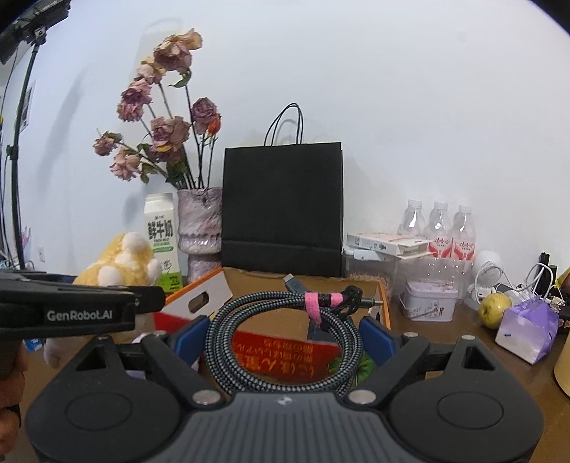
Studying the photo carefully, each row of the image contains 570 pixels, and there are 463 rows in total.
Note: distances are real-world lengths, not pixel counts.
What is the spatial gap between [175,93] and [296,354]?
0.765m

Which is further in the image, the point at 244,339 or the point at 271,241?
the point at 271,241

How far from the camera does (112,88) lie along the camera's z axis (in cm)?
68.4

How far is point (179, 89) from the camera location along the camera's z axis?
0.620 meters

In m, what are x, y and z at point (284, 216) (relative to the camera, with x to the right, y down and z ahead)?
(-0.004, -0.079, 0.517)

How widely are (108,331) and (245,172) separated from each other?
472 millimetres

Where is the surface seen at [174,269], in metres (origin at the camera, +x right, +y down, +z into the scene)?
(-0.264, 0.031, 0.588)

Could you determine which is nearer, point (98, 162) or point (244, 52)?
point (244, 52)

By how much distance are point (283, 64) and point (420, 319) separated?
66.6cm

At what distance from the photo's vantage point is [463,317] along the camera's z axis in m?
0.456

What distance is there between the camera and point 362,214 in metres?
0.584

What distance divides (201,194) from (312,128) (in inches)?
11.70

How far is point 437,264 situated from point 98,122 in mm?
1206

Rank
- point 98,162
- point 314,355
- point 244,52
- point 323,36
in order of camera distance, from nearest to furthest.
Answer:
point 314,355
point 323,36
point 244,52
point 98,162

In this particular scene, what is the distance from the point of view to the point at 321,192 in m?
0.481

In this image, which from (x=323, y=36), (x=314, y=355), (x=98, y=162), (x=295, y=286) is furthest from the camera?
(x=98, y=162)

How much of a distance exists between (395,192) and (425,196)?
0.073 meters

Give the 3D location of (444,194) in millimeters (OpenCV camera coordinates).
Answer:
(362, -142, 516)

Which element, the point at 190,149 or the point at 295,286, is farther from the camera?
the point at 190,149

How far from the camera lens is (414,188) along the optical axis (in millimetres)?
535

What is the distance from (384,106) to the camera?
505 mm

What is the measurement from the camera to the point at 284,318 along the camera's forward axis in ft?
1.613

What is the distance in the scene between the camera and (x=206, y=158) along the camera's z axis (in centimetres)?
65.1
